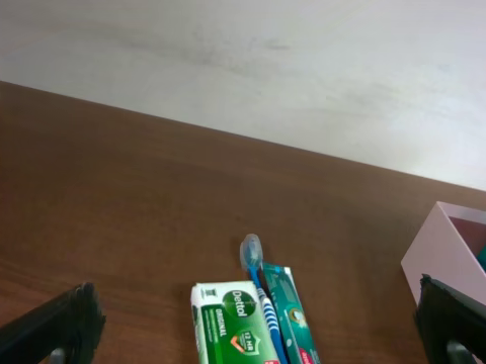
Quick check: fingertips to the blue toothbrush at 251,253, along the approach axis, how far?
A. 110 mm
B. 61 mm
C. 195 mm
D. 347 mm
C. 195 mm

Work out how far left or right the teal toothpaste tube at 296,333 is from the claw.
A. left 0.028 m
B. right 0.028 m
B. right 0.028 m

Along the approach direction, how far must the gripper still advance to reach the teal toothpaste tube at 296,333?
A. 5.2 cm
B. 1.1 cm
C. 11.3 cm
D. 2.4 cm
C. 11.3 cm

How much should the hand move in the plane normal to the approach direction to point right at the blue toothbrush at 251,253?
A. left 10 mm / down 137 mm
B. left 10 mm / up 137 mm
A. left 10 mm / down 137 mm

